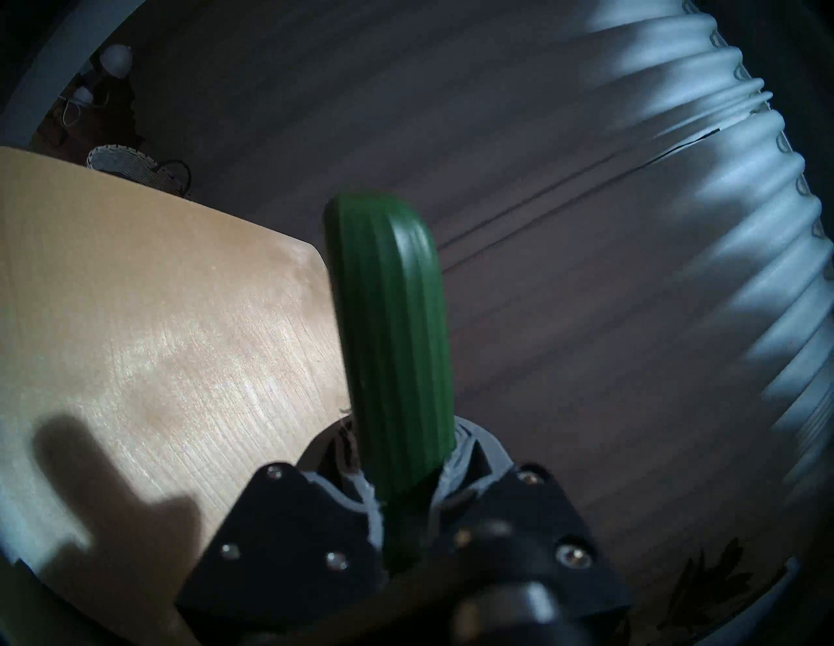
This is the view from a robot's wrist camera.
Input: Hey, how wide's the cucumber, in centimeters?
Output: About 2.7 centimetres across.
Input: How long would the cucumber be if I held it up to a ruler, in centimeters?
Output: Probably 7.7 centimetres.
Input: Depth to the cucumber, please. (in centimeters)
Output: Roughly 7.4 centimetres.
